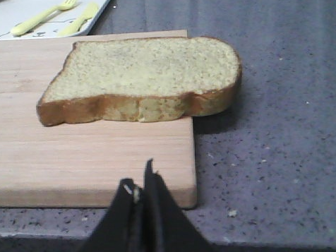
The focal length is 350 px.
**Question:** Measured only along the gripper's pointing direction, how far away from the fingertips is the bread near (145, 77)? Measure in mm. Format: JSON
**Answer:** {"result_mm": 149}

